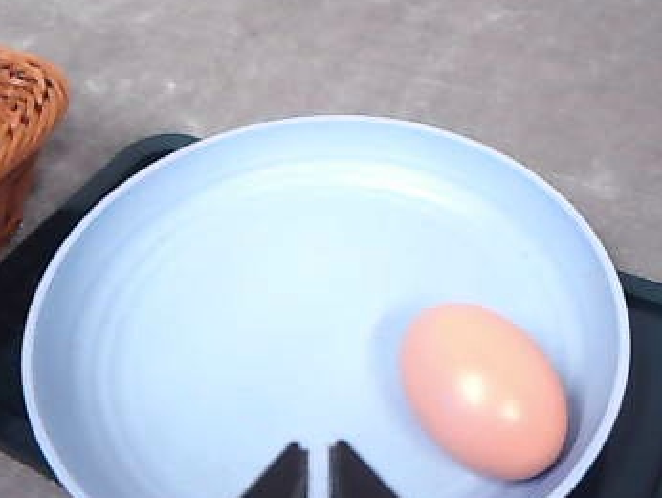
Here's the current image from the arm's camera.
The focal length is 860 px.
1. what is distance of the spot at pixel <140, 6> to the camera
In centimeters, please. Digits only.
49.6
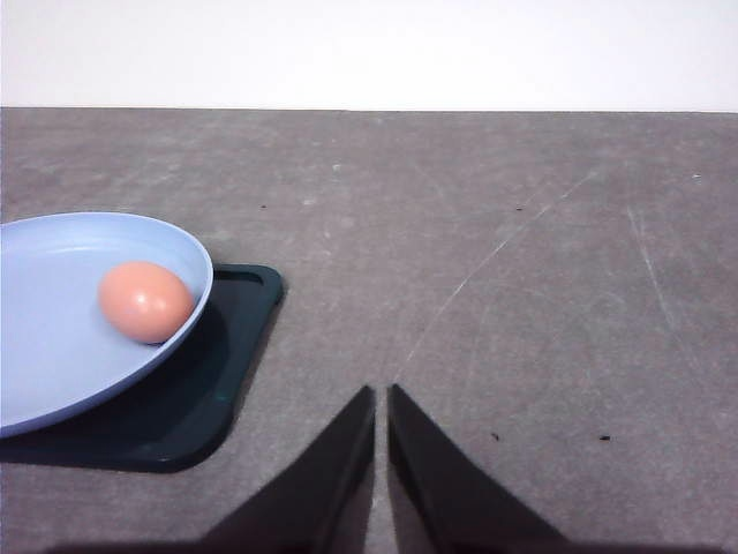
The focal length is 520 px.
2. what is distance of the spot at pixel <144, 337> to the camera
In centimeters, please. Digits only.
28.1
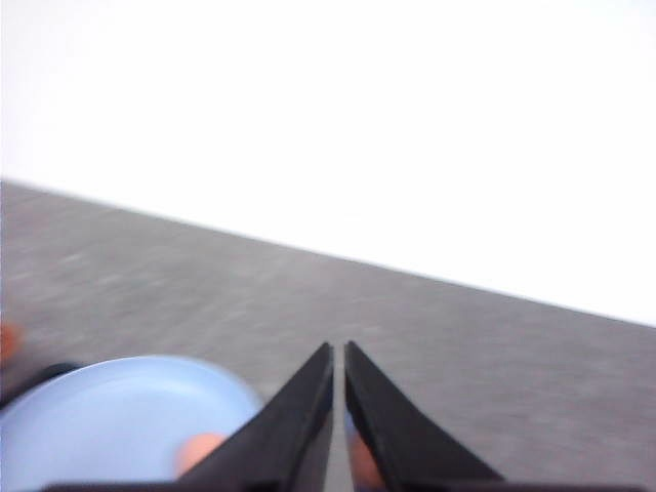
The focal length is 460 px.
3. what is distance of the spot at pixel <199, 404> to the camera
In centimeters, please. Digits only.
40.4
